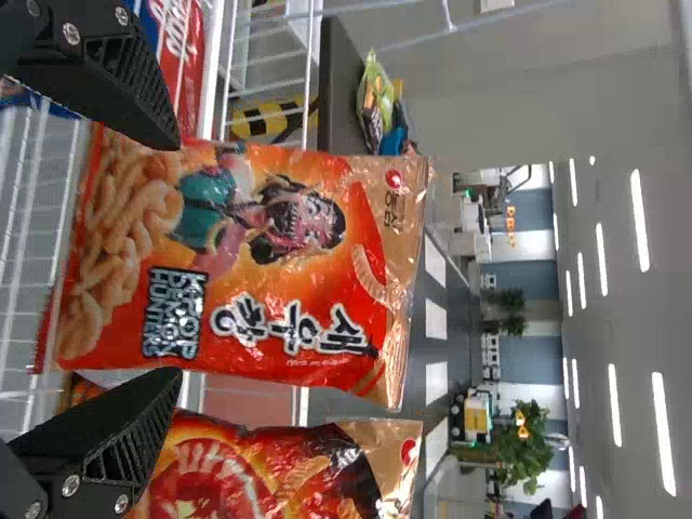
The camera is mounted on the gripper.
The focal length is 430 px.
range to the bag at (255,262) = 9.7 inches
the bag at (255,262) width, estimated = 5.5 inches
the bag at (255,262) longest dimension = 8.2 inches
